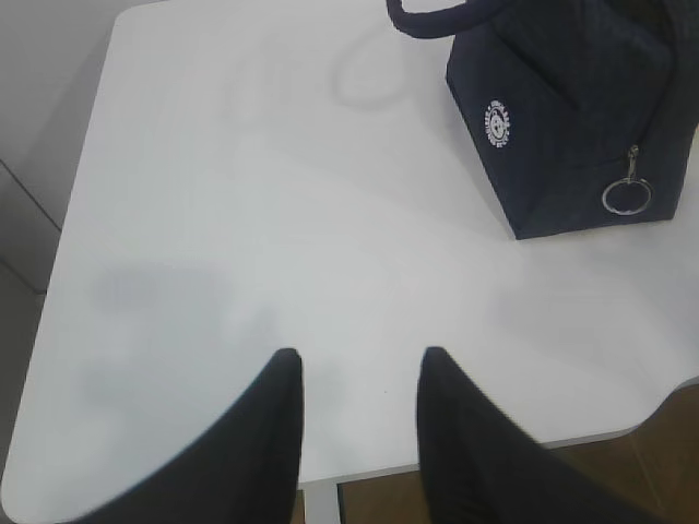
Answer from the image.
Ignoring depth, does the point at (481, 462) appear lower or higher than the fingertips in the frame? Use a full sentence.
The point at (481, 462) is lower in the frame.
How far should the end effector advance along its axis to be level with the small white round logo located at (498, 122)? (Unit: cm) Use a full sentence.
The approach-axis offset between the TCP and the small white round logo located at (498, 122) is 27.8 cm.
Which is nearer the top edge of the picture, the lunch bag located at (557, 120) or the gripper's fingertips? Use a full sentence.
The lunch bag located at (557, 120) is nearer the top of the picture than the gripper's fingertips.
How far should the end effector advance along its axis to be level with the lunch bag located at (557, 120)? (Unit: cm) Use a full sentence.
The approach-axis offset between the TCP and the lunch bag located at (557, 120) is 22.0 cm.
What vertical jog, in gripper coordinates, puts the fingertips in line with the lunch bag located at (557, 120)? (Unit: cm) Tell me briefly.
It's 3.0 cm up in the gripper's frame.
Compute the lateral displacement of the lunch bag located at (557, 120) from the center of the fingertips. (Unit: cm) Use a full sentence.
The arm's lateral step to align the jaws with the lunch bag located at (557, 120) is 11.6 cm to the right.
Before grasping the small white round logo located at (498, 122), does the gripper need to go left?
no
